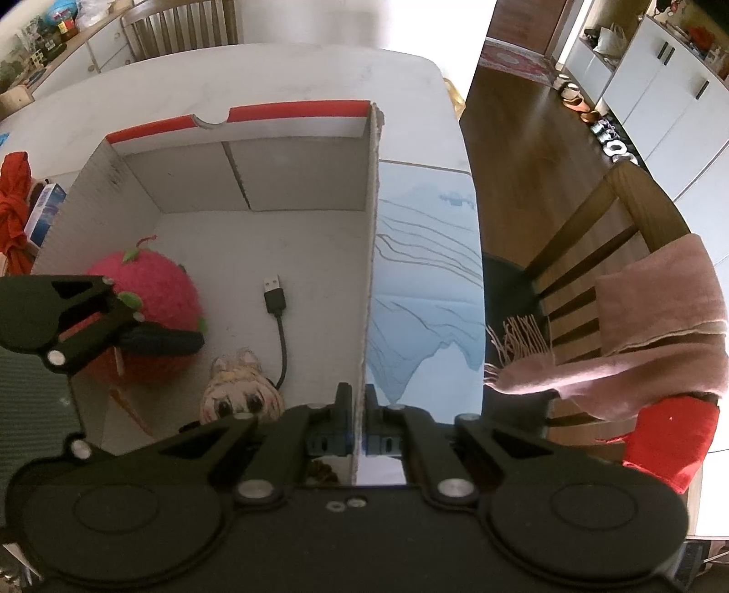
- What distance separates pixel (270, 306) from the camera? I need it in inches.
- 8.1 in
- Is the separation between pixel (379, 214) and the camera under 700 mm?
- yes
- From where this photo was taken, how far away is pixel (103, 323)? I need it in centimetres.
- 10.5 cm
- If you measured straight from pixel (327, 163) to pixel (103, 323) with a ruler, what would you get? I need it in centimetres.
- 15.3 cm
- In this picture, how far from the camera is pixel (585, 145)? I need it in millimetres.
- 1496 mm
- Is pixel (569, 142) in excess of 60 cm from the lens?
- yes
